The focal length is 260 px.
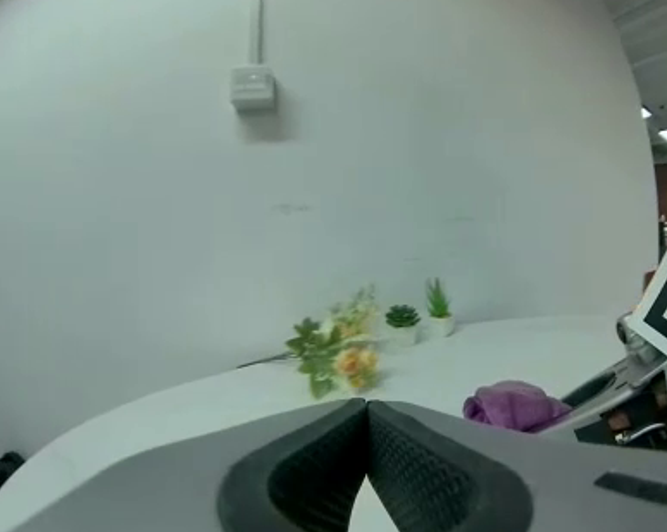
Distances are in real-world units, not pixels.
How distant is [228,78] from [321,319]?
58.0 centimetres

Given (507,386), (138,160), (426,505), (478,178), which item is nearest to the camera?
(426,505)

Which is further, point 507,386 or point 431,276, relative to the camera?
point 431,276

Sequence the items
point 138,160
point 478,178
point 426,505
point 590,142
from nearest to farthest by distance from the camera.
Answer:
point 426,505
point 138,160
point 478,178
point 590,142

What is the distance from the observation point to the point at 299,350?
0.448 meters

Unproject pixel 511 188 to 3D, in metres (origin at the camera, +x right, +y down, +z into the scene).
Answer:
(0.492, -0.223, 0.617)

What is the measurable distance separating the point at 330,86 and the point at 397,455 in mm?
657

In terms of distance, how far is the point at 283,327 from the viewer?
55.9 centimetres

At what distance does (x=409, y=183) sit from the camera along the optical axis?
1.888 feet

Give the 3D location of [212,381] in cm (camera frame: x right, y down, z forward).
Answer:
(-24.2, 22.6, 47.2)

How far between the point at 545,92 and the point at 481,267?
67.3cm

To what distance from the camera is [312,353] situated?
0.436 metres

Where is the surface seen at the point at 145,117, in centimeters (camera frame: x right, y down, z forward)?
(-42.3, -32.9, 47.9)

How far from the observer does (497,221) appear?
61.8 cm

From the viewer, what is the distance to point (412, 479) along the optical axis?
67 millimetres

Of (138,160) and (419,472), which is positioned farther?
(138,160)

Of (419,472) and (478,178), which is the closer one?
(419,472)

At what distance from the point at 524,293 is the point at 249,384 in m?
0.764

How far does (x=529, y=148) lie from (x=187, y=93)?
0.920m

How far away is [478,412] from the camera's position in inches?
6.80

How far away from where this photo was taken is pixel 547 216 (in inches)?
25.36

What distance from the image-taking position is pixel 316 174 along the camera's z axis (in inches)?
21.49

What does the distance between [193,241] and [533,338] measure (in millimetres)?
751
